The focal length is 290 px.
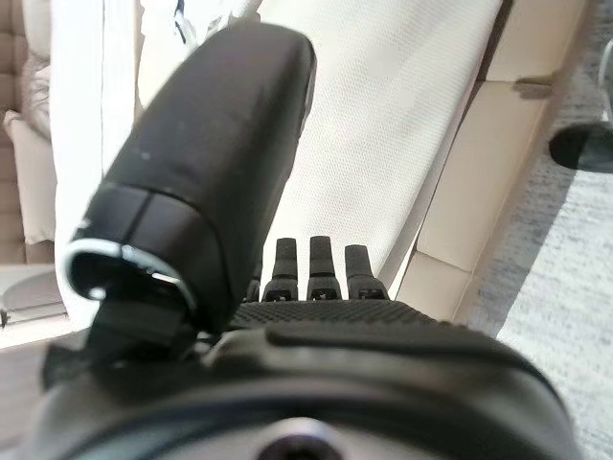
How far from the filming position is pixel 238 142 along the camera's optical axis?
61mm

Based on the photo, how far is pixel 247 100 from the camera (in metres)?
0.064

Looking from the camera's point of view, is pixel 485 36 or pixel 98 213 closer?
pixel 98 213

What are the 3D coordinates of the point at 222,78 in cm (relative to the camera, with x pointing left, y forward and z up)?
(1.3, 6.5, 3.3)

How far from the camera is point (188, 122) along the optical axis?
2.37 inches

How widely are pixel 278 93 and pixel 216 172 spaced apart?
0.026 metres

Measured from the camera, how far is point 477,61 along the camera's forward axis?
336 mm

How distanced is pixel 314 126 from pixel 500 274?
57.4 centimetres

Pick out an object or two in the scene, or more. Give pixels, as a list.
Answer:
- bed cover (383, 125)

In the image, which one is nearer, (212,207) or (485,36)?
(212,207)

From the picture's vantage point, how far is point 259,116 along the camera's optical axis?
64 millimetres

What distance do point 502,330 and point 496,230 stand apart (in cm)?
37.8

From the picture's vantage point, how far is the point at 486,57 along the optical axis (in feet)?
1.231

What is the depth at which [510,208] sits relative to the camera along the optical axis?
43.1 centimetres

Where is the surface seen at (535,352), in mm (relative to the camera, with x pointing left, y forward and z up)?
(-559, 635, -274)

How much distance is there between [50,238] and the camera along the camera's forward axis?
6.230 feet

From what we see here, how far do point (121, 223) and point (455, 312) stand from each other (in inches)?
21.83
